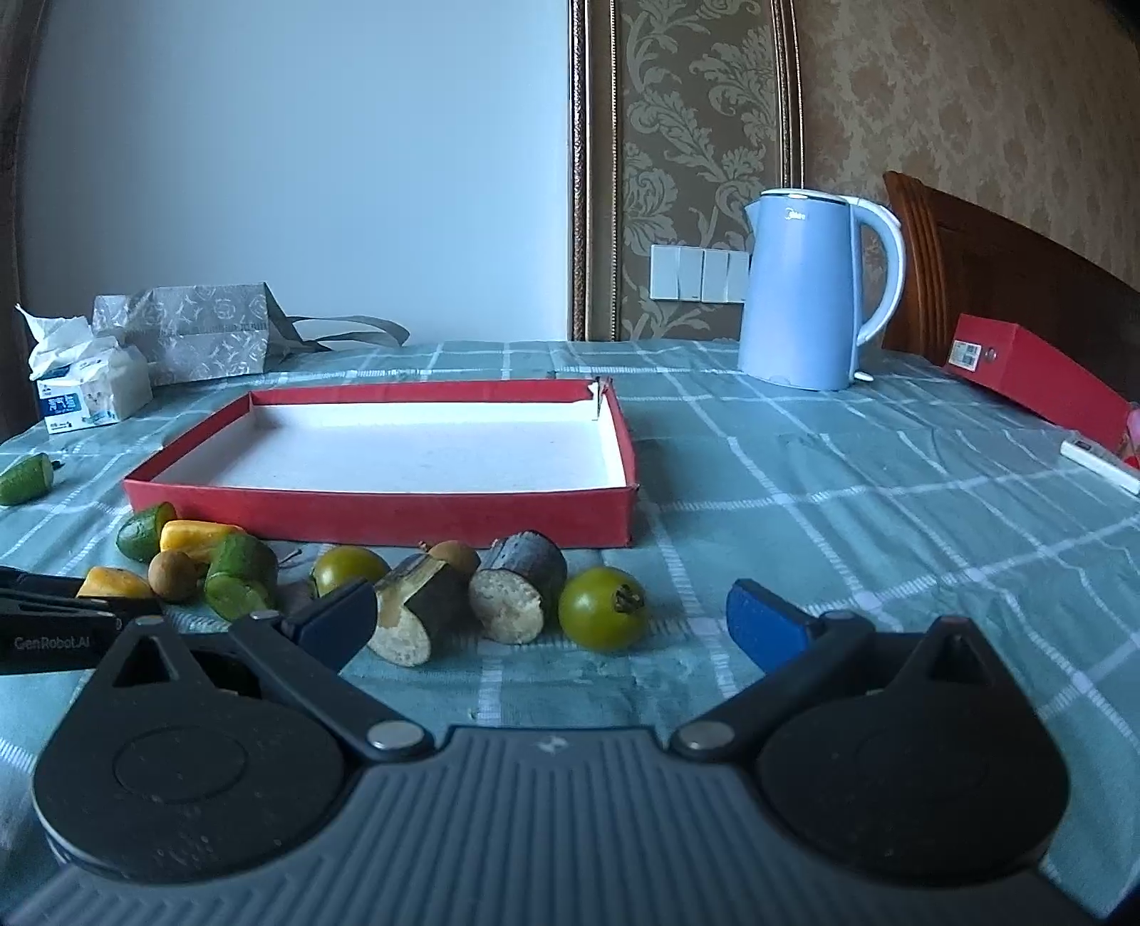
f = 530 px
Give me the width of the green tomato, please. Use mm. Just the number.
34
Camera distance of the green tomato? Use mm. Just the number.
187
